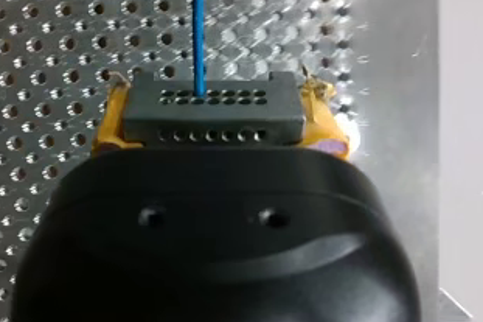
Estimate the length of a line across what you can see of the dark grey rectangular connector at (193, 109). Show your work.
True size: about 4.7 cm
Opposite edges: (124, 110), (301, 108)
Apparent size = sqrt((301 - 124)^2 + (110 - 108)^2) = 177 px
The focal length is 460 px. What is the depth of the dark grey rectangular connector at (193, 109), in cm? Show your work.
Depth = focal length * true size / apparent size = 460 * 4.7 / 177 = 12.2 cm
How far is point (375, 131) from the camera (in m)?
0.303
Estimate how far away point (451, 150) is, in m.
0.316
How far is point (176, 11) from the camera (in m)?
0.289
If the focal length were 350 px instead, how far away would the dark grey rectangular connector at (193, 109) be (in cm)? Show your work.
Depth = focal length * true size / apparent size = 350 * 4.7 / 177 = 9.3 cm
